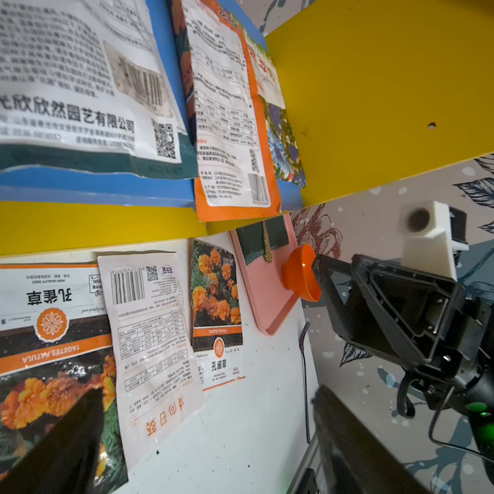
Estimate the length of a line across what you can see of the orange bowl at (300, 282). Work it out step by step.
Actual size ≈ 9.5 cm
Edge pixels: (296, 249), (303, 299)
Size in pixels = √((303 − 296)² + (299 − 249)²) = 50 px
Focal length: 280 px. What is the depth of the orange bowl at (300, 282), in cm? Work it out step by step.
Distance = focal length × actual size ÷ size in pixels = 280 × 9.5 ÷ 50 = 53.2 cm
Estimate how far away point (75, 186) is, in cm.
10.0
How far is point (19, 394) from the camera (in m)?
0.19
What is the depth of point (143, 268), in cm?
29.2
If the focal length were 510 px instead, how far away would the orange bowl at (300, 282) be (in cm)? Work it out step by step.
Distance = focal length × actual size ÷ size in pixels = 510 × 9.5 ÷ 50 = 96.9 cm
